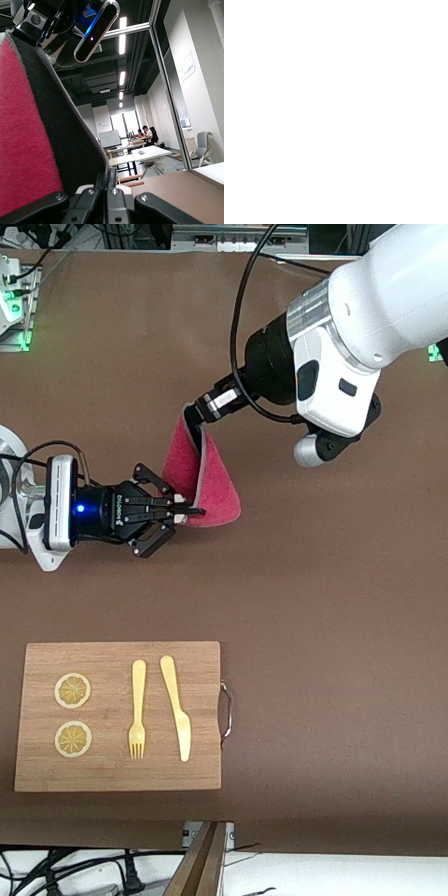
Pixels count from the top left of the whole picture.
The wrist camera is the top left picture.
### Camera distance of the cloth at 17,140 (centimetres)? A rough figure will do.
13 centimetres

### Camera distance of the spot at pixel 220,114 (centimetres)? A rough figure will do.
248 centimetres

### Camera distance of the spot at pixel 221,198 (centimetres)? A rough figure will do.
73 centimetres

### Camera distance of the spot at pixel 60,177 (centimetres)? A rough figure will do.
14 centimetres

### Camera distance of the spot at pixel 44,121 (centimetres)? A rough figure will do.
15 centimetres

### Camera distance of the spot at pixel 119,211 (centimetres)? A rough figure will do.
9 centimetres

